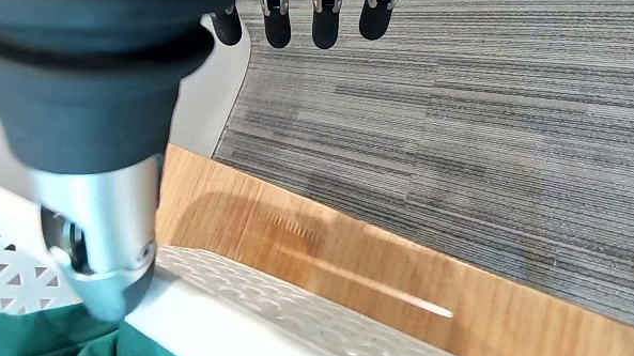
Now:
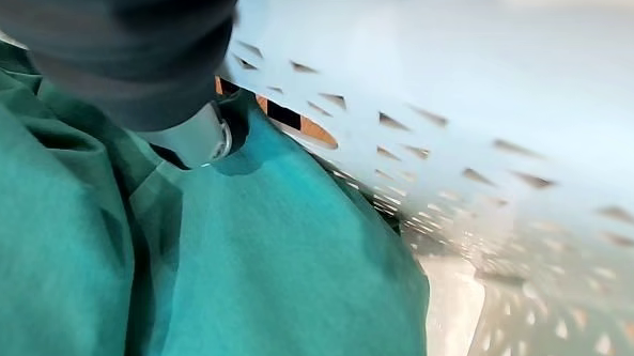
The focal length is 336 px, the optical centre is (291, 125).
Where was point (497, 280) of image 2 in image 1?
out of view
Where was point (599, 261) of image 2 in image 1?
out of view
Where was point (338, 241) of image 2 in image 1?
out of view
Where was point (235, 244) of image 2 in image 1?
out of view
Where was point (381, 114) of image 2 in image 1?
out of view
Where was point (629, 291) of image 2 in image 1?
out of view
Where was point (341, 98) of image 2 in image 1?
out of view
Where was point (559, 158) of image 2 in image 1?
out of view
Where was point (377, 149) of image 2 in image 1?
out of view
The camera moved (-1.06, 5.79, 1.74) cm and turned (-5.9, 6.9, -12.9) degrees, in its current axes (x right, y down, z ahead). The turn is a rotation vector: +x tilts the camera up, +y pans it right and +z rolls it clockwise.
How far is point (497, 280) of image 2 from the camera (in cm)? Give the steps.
In image 1: out of view, so can't triangulate
Depth by eye ≈ 16.1 cm
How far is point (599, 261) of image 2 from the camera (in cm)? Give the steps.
In image 1: out of view, so can't triangulate
Depth by eye ≈ 8.3 cm
